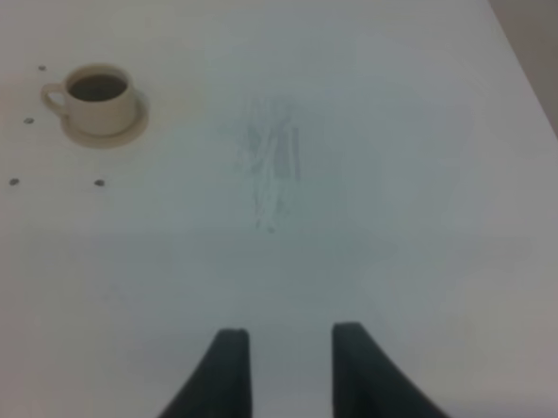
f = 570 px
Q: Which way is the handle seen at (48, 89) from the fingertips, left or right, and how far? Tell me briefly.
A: 188 mm to the left or so.
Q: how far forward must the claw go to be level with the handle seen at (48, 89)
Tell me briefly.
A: About 396 mm along the axis.
